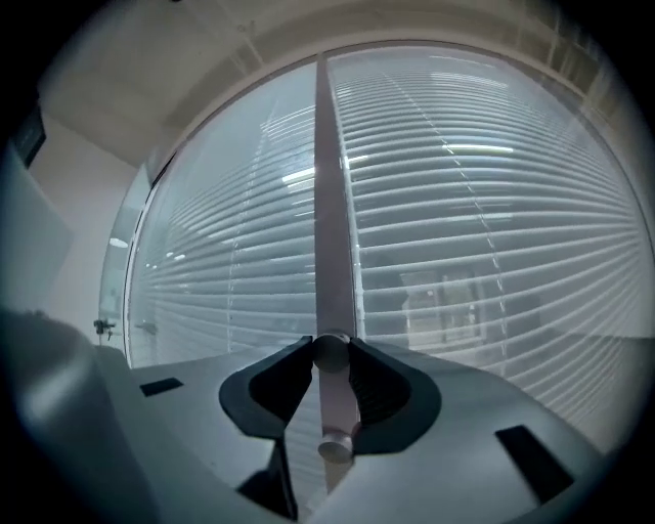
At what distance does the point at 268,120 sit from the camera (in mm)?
269

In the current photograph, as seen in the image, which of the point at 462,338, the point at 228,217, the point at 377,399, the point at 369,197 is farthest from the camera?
the point at 228,217

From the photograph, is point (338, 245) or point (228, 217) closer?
point (338, 245)

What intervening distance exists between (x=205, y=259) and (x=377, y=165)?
0.294 m

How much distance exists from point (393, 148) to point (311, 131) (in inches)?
5.57

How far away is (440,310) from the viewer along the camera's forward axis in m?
0.104

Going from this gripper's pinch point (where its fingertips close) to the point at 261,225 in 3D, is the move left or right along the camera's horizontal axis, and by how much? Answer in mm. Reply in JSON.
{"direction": "left", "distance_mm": 83}

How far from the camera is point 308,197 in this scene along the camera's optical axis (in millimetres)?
177

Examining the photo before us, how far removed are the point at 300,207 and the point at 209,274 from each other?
0.601ft

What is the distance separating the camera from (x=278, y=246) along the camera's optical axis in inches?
6.96

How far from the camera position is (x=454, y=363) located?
0.101 m

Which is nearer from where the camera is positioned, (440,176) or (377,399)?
(377,399)

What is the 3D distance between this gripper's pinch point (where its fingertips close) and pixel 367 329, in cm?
4.2

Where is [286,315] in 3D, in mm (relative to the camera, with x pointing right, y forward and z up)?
(-45, 154, -59)

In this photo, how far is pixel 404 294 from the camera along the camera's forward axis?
0.116 meters

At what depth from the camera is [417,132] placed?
0.475ft

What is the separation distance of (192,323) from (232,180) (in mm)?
271

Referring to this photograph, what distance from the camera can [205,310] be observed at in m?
0.199

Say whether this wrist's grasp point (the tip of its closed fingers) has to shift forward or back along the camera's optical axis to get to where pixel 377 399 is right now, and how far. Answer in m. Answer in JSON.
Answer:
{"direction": "back", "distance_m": 0.040}

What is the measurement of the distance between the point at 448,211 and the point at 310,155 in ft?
0.614

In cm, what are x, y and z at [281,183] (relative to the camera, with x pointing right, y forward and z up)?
(-6.6, 20.0, 10.7)

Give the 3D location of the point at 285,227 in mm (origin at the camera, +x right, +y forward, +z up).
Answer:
(-53, 180, 38)

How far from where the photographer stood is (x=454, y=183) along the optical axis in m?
0.120

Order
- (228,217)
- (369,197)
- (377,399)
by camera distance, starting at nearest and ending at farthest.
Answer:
(377,399)
(369,197)
(228,217)

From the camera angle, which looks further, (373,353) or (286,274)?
(286,274)

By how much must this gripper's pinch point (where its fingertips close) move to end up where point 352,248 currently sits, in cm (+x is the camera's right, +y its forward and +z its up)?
(2.8, 3.2, 6.3)

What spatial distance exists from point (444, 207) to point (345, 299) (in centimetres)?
12.6
